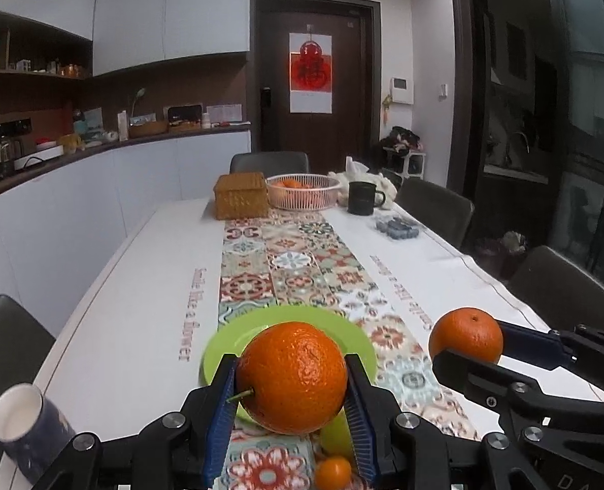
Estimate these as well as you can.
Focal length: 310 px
What depth would a depth sensor at the camera report for the spot at <178, 160>? Give it in m. A rough figure will do.
1.8

Estimate the distance between the camera and the spot at <436, 89>. Give it in m. A rough figure will do.
1.9

Find the depth of the spot at <366, 333>. Give it in m. A rough figure will do.
0.5

